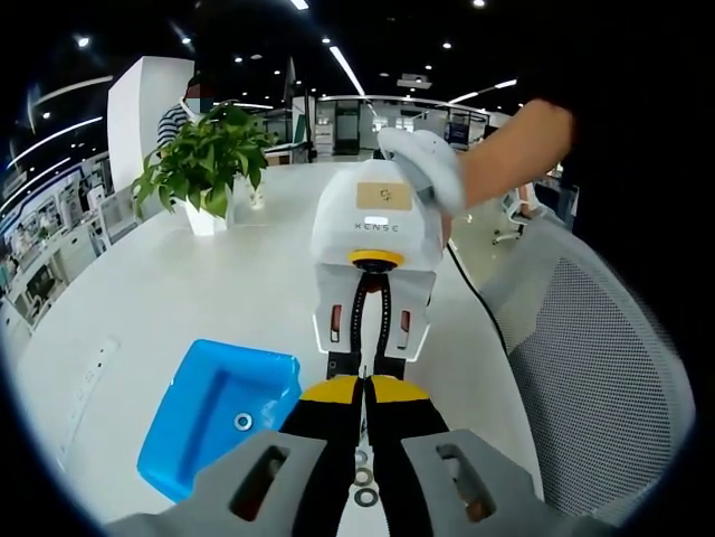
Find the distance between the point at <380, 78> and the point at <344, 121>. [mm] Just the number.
1492

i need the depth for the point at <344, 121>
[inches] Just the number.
203.8

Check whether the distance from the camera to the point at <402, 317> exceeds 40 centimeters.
Nope

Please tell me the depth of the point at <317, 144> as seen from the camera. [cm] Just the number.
548.0

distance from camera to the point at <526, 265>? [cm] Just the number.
28.4

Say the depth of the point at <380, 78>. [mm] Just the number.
4128

